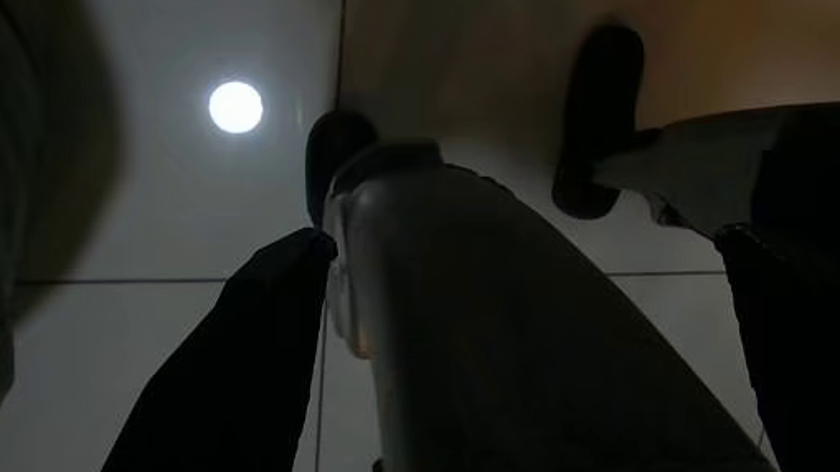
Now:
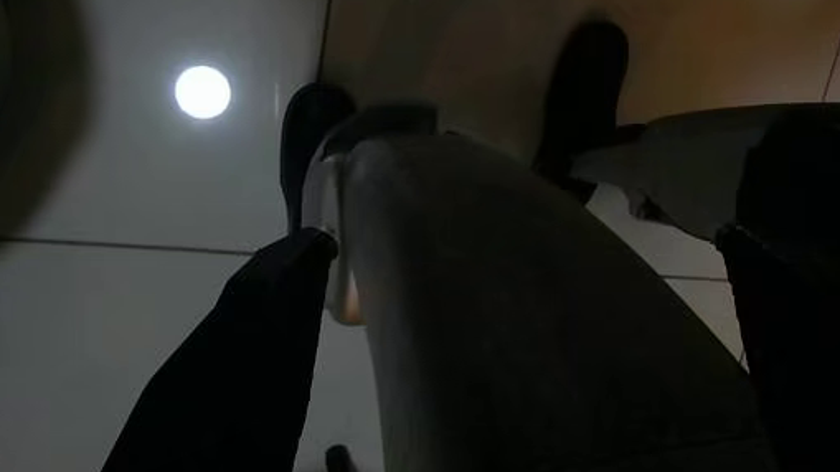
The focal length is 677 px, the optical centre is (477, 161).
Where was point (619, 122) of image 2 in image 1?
[638, 126]
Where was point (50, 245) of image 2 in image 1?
[95, 282]
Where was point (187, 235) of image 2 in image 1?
[223, 264]
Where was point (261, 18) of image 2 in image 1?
[278, 51]
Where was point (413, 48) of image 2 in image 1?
[428, 67]
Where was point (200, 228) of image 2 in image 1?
[235, 257]
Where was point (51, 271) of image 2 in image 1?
[98, 307]
